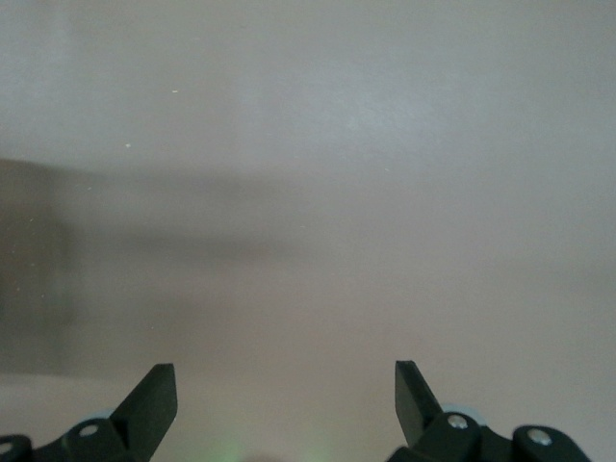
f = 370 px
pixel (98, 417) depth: 0.64 m
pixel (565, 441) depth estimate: 0.09 m
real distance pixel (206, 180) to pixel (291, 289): 0.21 m
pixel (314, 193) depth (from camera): 0.55 m
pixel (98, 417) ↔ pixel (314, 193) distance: 0.54 m
